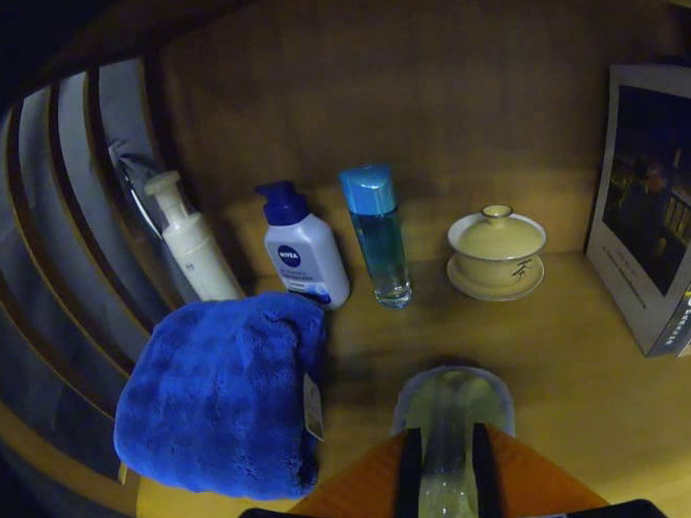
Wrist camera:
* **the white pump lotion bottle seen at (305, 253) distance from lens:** 30cm.
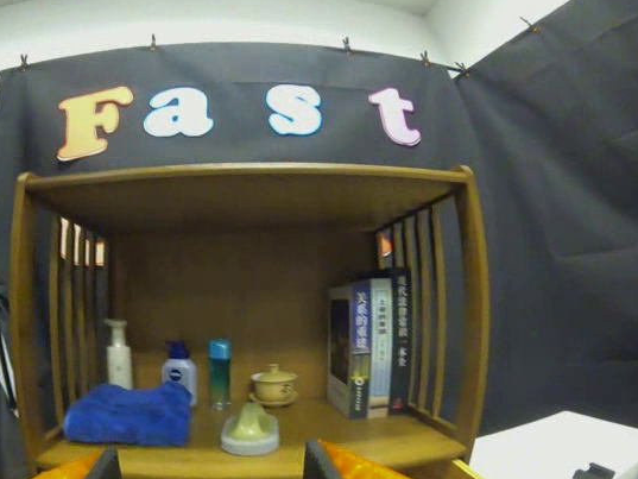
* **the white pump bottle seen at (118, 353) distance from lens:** 61cm.
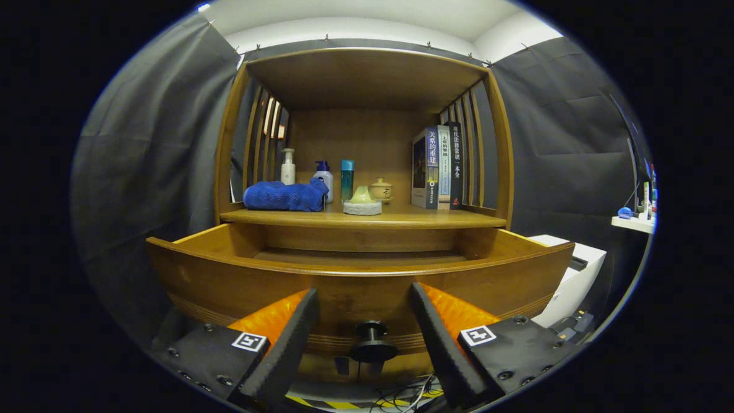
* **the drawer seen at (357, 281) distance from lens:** 16cm.
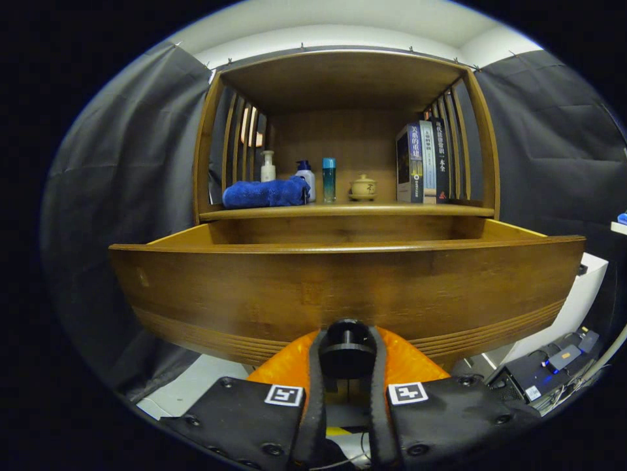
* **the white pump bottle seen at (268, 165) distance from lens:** 63cm.
